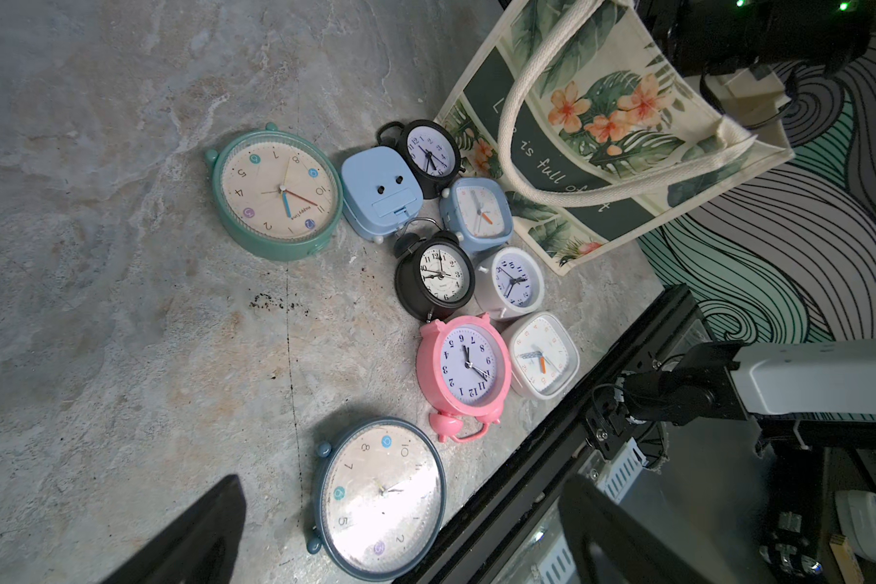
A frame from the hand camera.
If a wiper moved leftward across the whole photo, which would it pass later, the handle near (735, 136) or the blue-rimmed alarm clock near (475, 208)?
the blue-rimmed alarm clock
Is 'go right' good advice for getting the gripper to the big teal alarm clock near (277, 187), judging by the camera view?
no
Suppose a tracker confused the two and placed the big teal alarm clock near (277, 187) at the blue-rimmed alarm clock near (475, 208)'s location. In the image, is its error toward the right or left?
right
For a narrow frame that holds only half the photo, left or right, which half should go in so the handle near (735, 136) is excluded?
left
